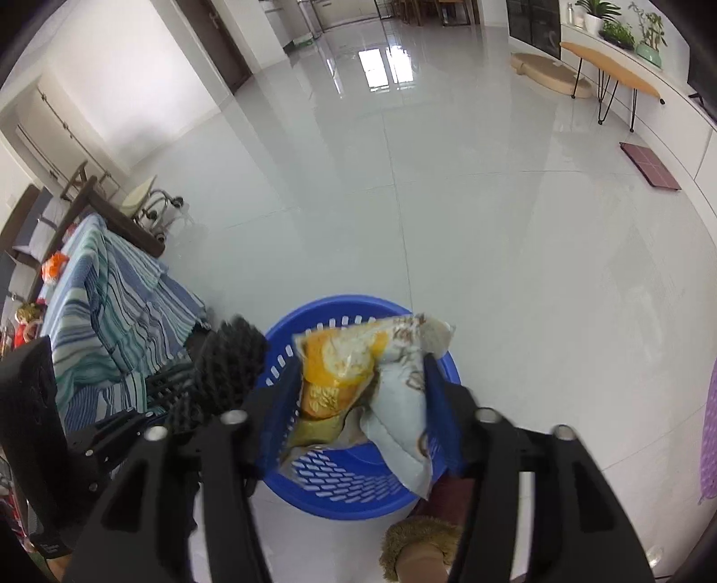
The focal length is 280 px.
Input: i need the depth for the spot at pixel [491, 223]
Round it. Tell me briefly.
Output: Approximately 60 cm.
Input: Camera distance of the spot at pixel [401, 180]? Round it. Tell me briefly.
Output: Around 74 cm.
Input: Depth estimate for the spot at pixel [256, 316], please. Round it. Tell me briefly.
Output: I'd say 65 cm.
Input: Depth of the spot at pixel [362, 377] from the viewer? Round it. Tell me briefly.
Output: It's roughly 10 cm from the lens.
Input: Is it the spot at pixel [490, 232] or the spot at pixel [474, 132] that's closer to the camera? Tell me briefly.
Output: The spot at pixel [490, 232] is nearer the lens.
